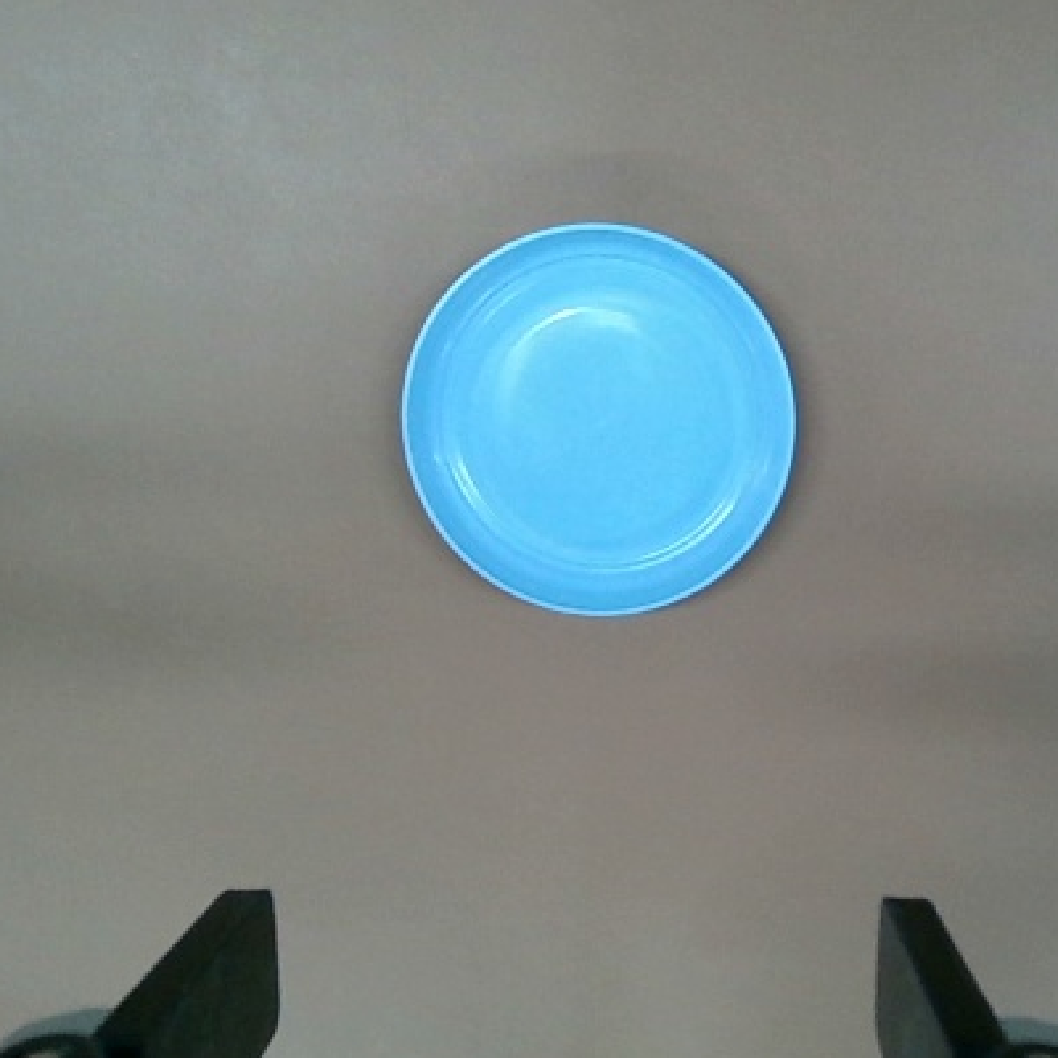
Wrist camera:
The blue plate is roughly 20 cm across.
The z-distance from the camera to the blue plate is 53 cm.
